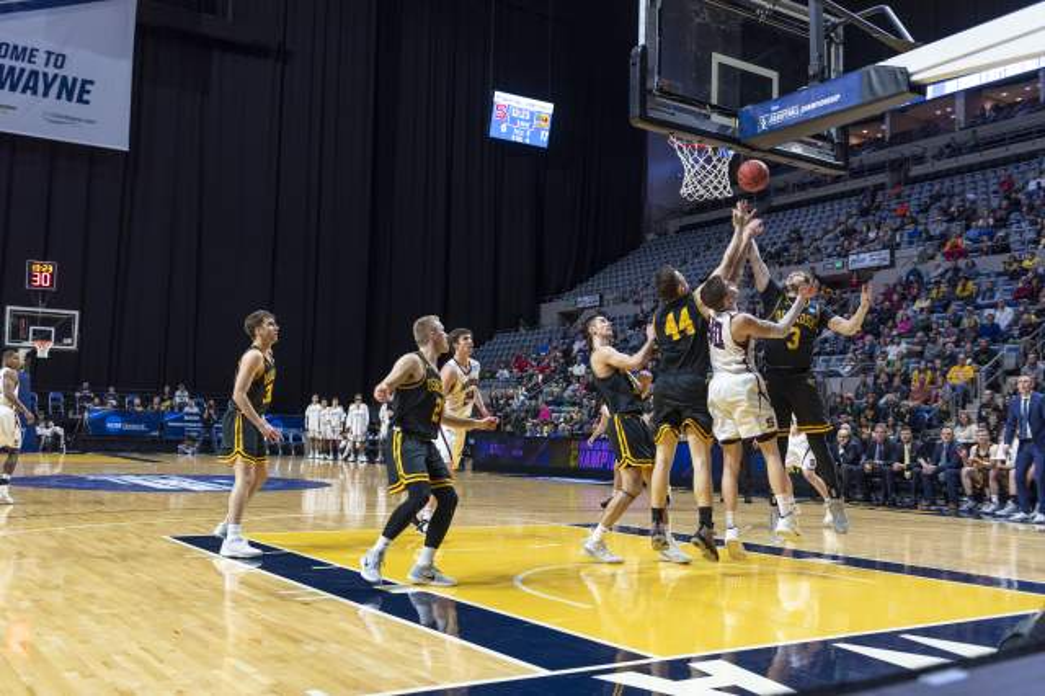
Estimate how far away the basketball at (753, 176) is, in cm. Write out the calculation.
Edges: (753, 158), (753, 193)
Actual size ≈ 25.6 cm
Size in the image = 193 − 158 = 35 px
Focal length ≈ 950 px
Distance = focal length × actual size ÷ size in the image = 950 × 25.6 ÷ 35 = 694.9 cm
